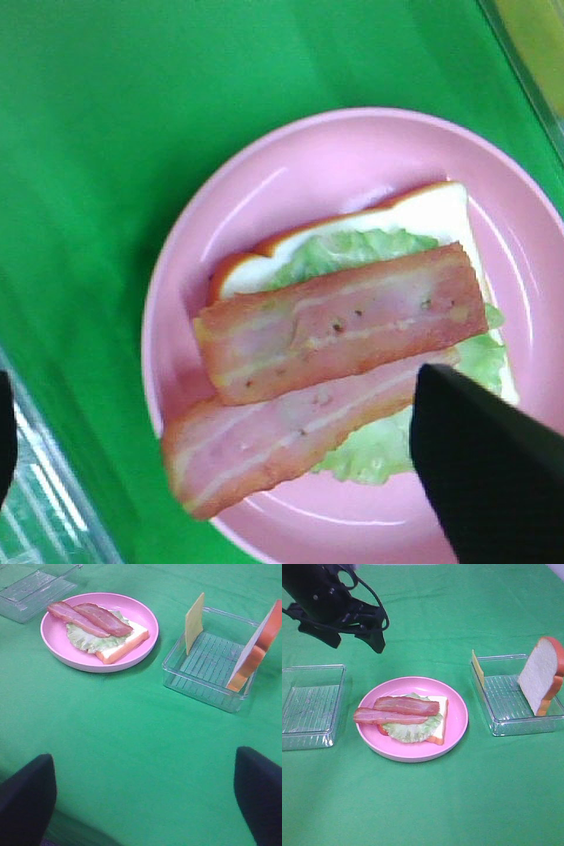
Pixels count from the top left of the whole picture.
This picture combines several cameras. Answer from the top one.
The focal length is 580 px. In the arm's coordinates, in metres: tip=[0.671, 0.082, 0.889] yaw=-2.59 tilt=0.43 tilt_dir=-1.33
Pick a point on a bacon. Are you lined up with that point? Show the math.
Bacon: pixel (345, 323)
Where the gripper would land: (163, 343)
Error right in the image ≈ 0.077 m
Error up in the image ≈ 0.009 m
Image right, in the arm's axes = (cos(yaw), sin(yaw)) = (cos(-2.59), sin(-2.59)) = (-0.852, -0.524)
Image up, in the arm's axes = (-sin(yaw), cos(yaw)) = (0.524, -0.852)
Move = error right × image right + error up × image up = 0.077 × (-0.852, -0.524) + 0.009 × (0.524, -0.852) = (-0.061, -0.048) m
Target = tip + move = (0.671, 0.082) + (-0.061, -0.048) = (0.610, 0.034) m
Distance to move = √((-0.061)² + (-0.048)²) = 0.078 m
Lined up (within 0.02 m)? 0.078 ≥ 0.02, so no
